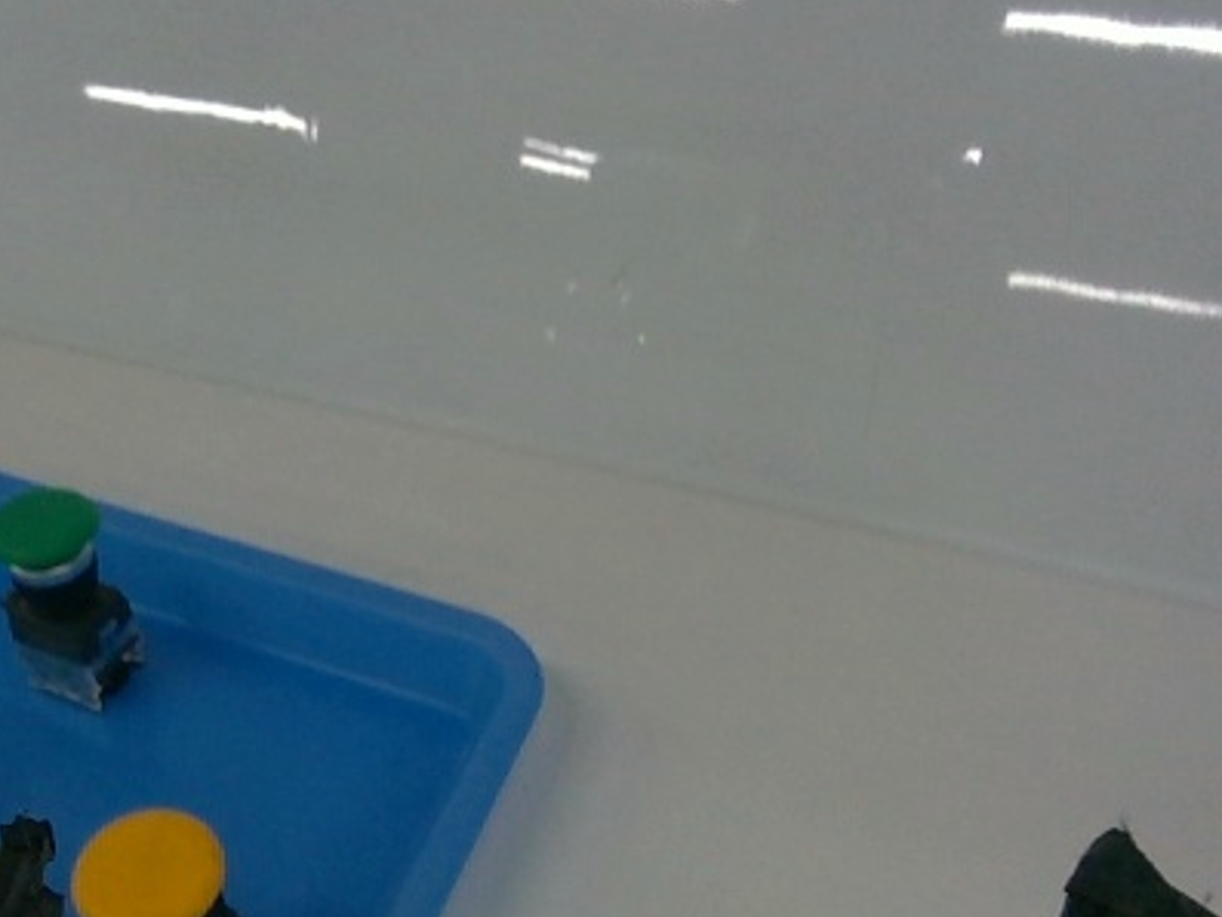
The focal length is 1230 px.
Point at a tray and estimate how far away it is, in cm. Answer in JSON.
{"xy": [340, 718], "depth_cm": 44.3}
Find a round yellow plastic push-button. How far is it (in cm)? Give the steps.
Position in the image: (149, 878)
Endpoints: (72, 878), (223, 878)
Apparent size = 223 - 72 = 151 px
Actual size ≈ 3.8 cm
Distance from the camera = focal length × actual size / apparent size = 1230 × 3.8 / 151 = 31.0 cm
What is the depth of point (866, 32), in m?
0.479
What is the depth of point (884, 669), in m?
0.466
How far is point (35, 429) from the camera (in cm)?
57.9
